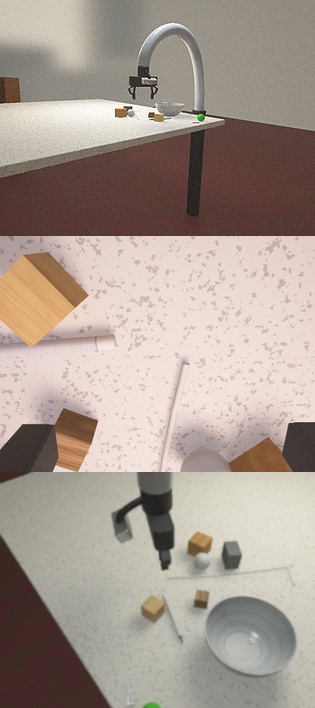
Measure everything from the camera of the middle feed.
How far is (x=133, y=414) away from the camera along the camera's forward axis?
0.227m

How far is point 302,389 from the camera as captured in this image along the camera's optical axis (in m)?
0.221

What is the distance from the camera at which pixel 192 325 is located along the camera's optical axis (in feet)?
0.649

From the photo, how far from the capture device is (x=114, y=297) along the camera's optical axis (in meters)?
0.188

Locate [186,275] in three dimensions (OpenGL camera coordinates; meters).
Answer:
(0.020, 0.054, -0.184)

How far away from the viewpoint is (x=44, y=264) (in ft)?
0.515

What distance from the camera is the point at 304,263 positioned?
0.598 feet

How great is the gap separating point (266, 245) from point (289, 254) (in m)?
0.018

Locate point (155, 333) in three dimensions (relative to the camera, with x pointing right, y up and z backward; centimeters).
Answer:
(-0.2, 1.6, -19.9)

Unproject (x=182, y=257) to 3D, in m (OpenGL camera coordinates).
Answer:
(0.016, 0.065, -0.179)

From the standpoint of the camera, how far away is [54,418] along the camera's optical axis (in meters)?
0.227

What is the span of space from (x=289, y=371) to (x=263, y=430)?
58 mm

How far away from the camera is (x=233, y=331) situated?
0.656 ft

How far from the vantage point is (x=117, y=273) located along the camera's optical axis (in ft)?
0.597
